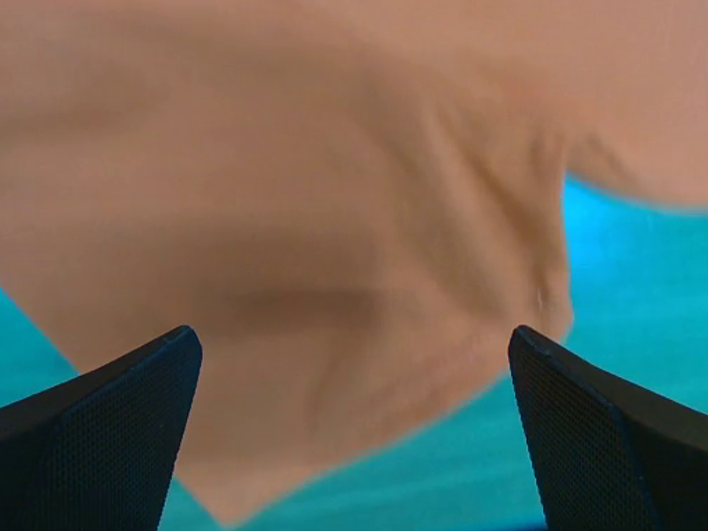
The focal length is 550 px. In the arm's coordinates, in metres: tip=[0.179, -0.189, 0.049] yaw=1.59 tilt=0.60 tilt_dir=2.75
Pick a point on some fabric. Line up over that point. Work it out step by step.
Fabric: pixel (296, 146)
Spot straight below the gripper: (325, 291)
Error right in the image: about -0.007 m
Error up in the image: about 0.048 m
Image right, in the arm's axes = (cos(yaw), sin(yaw)) = (cos(1.59), sin(1.59)) = (-0.019, 1.000)
Image up, in the arm's axes = (-sin(yaw), cos(yaw)) = (-1.000, -0.019)
Move = error right * image right + error up * image up = -0.007 * (-0.019, 1.000) + 0.048 * (-1.000, -0.019) = (-0.048, -0.008) m
Goal = tip + move = (0.179, -0.189) + (-0.048, -0.008) = (0.131, -0.197) m
Length of the move = sqrt((-0.048)^2 + (-0.008)^2) = 0.049 m
Already lined up (within 0.02 m)? 0.049 >= 0.02, so no
